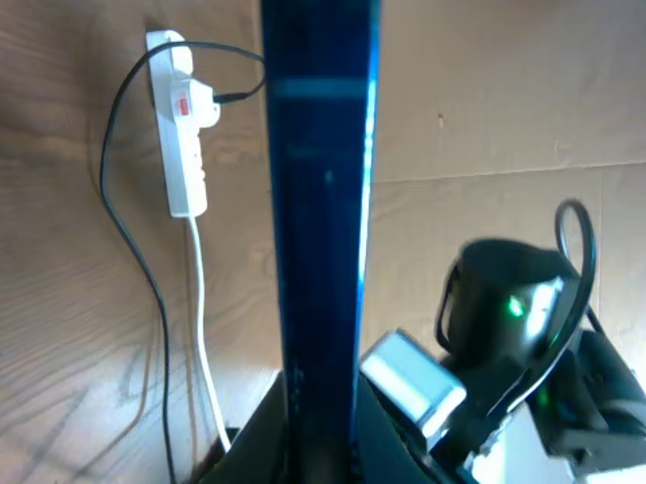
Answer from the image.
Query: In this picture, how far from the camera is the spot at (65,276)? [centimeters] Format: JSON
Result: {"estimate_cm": 34.1}
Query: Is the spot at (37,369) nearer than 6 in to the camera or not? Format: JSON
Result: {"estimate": false}
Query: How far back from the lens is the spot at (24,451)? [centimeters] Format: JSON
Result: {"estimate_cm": 29.4}
